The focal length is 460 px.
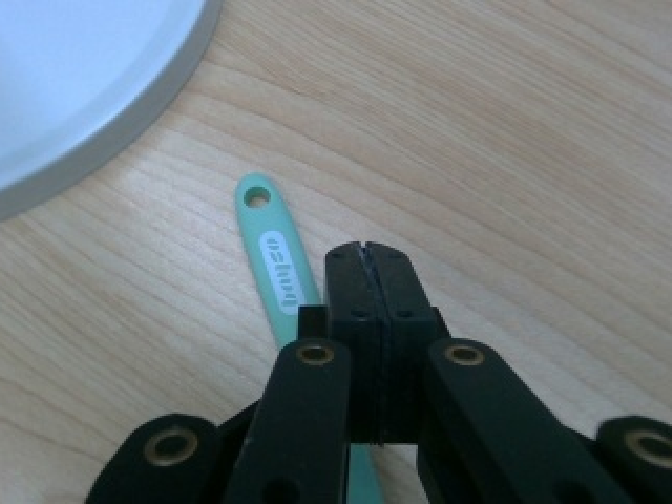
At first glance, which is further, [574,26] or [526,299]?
[574,26]

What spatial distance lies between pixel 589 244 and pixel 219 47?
0.450 feet

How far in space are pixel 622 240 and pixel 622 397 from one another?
0.148ft

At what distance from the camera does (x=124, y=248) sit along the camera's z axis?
0.13 meters

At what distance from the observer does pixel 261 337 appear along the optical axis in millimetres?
122

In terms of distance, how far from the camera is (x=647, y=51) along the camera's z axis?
0.530 ft

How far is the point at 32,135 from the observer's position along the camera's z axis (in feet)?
0.44

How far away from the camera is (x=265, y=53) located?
0.16 m

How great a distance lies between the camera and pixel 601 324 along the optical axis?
12.5 cm

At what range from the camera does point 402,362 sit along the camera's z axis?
0.08 m

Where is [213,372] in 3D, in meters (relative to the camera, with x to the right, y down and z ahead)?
(-0.032, 0.032, 0.119)

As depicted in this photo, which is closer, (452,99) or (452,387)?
(452,387)

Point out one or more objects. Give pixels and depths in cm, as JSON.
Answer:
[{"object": "teal handle", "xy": [276, 259], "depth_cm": 12.5}]

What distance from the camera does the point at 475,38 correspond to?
0.534 feet

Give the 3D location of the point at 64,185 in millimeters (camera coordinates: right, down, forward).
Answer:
(-83, -20, 137)

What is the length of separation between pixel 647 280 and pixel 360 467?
9.9 cm

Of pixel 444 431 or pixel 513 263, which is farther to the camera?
pixel 513 263

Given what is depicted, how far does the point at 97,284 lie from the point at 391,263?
0.281 ft
